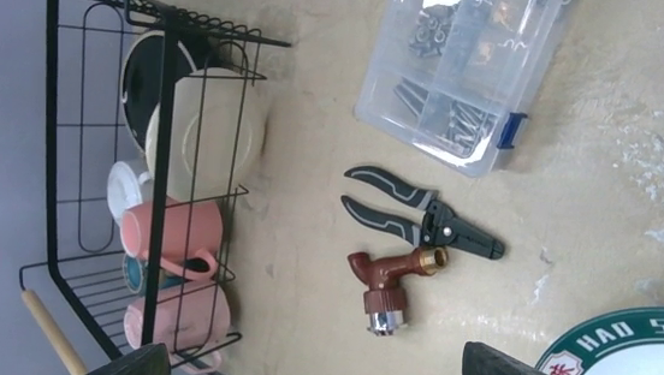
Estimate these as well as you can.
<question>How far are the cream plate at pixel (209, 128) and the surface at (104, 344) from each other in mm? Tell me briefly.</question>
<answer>About 334 mm apart.</answer>
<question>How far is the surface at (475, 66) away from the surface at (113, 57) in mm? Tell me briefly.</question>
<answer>Just about 644 mm.</answer>
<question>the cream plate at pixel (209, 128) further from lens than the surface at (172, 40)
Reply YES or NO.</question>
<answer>YES.</answer>
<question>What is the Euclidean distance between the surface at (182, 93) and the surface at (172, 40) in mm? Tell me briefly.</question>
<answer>It's about 57 mm.</answer>
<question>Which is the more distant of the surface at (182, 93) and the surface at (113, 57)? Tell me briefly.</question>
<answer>The surface at (113, 57), it's more distant.</answer>
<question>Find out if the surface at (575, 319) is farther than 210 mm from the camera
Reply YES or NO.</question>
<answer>YES.</answer>
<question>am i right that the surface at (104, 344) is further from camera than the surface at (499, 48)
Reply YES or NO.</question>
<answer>YES.</answer>
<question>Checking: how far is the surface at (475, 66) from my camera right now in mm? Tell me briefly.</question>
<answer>Its depth is about 391 mm.</answer>
